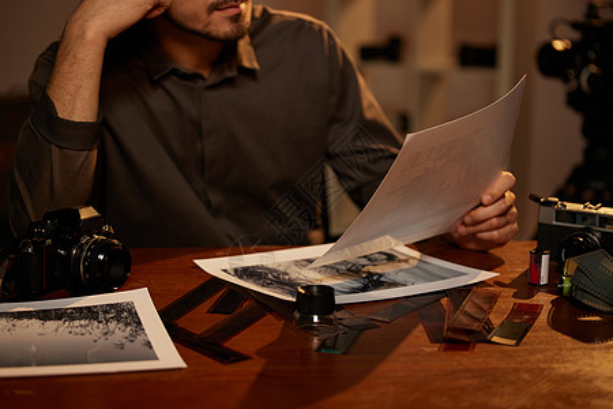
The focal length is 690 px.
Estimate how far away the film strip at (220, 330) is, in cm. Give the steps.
Opposite edges: (161, 318), (250, 356)
True size ~ 11.3 cm
Size in the image = sqrt((250 - 161)**2 + (356 - 318)**2) = 97 px
Depth = focal length * true size / size in the image = 690 * 11.3 / 97 = 80.4 cm
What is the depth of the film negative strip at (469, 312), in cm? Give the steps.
Opposite edges: (449, 296), (499, 296)
True size ~ 6.0 cm
Size in the image = 499 - 449 = 50 px
Depth = focal length * true size / size in the image = 690 * 6.0 / 50 = 82.8 cm
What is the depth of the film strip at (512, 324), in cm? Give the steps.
Opposite edges: (488, 340), (543, 305)
True size ~ 7.5 cm
Size in the image = sqrt((543 - 488)**2 + (340 - 305)**2) = 65 px
Depth = focal length * true size / size in the image = 690 * 7.5 / 65 = 79.6 cm
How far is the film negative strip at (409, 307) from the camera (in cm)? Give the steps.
Opposite edges: (375, 321), (441, 292)
True size ~ 8.9 cm
Size in the image = sqrt((441 - 375)**2 + (321 - 292)**2) = 72 px
Depth = focal length * true size / size in the image = 690 * 8.9 / 72 = 85.3 cm
